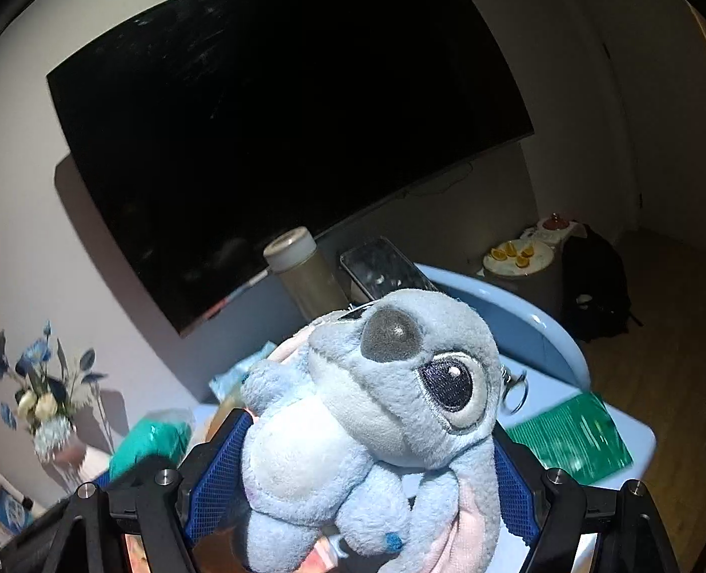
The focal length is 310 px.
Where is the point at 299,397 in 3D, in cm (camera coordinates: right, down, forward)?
(-1.8, 3.6, 9.6)

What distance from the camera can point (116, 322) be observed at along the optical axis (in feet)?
1.442

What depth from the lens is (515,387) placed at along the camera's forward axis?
0.292 m

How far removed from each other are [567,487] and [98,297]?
2.065ft

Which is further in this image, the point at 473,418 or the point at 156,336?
the point at 156,336

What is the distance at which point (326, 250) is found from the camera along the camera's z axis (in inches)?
23.86

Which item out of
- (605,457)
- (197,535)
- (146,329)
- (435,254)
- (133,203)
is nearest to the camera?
(197,535)

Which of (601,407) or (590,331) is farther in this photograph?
(590,331)

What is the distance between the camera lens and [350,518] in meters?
0.077

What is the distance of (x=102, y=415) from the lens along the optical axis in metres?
0.437

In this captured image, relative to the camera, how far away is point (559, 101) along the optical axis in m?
0.909

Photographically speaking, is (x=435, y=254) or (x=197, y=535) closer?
(x=197, y=535)

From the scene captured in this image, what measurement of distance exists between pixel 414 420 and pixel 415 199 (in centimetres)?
65.5

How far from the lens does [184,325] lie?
16.25 inches

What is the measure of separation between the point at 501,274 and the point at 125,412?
940 millimetres

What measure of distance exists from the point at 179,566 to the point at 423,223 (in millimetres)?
726

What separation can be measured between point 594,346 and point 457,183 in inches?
37.48

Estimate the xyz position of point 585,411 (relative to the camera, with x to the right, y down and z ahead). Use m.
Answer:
(0.223, 0.110, 0.215)

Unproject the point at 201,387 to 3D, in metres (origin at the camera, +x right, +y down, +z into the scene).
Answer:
(-0.305, 0.192, 0.540)

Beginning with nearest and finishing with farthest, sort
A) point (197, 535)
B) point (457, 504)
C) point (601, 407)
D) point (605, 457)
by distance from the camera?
point (197, 535), point (457, 504), point (605, 457), point (601, 407)

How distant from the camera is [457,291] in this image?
0.368 metres

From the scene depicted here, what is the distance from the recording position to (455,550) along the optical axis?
0.213ft

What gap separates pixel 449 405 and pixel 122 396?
2.098 ft
